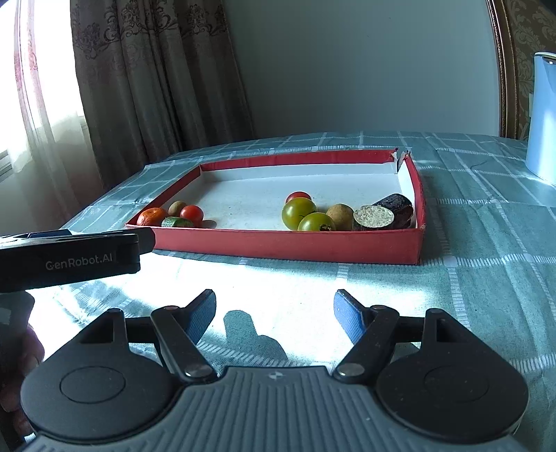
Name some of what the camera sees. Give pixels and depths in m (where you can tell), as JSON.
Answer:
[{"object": "orange mandarin", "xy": [151, 216], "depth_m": 0.285}, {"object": "red cherry tomato", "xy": [191, 213], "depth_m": 0.295}, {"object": "brown longan", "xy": [340, 216], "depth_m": 0.225}, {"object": "pale blue jug", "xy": [544, 118]}, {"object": "shallow red tray", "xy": [288, 243], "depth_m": 0.212}]

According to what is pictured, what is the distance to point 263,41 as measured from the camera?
1.034 meters

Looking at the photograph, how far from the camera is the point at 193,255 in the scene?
0.850 feet

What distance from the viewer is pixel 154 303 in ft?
0.674

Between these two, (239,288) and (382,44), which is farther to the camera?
(382,44)

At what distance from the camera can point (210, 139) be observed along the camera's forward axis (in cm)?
117.3

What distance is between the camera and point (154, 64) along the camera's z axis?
0.793 m

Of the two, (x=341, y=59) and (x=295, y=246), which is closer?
(x=295, y=246)

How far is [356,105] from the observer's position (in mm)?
1008

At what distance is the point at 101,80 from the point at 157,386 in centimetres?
111.4

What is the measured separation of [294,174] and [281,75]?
994 millimetres

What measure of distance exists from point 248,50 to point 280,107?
0.362 meters

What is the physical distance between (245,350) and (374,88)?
1.115m

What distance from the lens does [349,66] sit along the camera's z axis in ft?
3.025

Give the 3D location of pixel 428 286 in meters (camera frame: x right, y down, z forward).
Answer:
(0.115, 0.041, 0.166)

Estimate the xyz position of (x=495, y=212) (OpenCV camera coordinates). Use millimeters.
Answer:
(243, -21, 210)

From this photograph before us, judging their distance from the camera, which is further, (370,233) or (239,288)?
(239,288)

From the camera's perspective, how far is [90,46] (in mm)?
626
